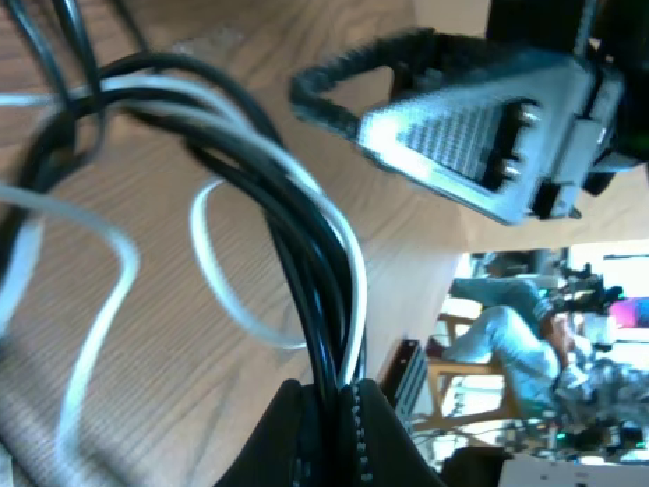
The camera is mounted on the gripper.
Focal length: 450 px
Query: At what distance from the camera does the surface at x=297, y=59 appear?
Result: 45.3 cm
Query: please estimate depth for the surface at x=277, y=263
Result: 40.9 cm
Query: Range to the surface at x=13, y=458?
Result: 22.5 cm
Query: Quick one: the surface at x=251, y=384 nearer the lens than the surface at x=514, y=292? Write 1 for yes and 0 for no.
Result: 1
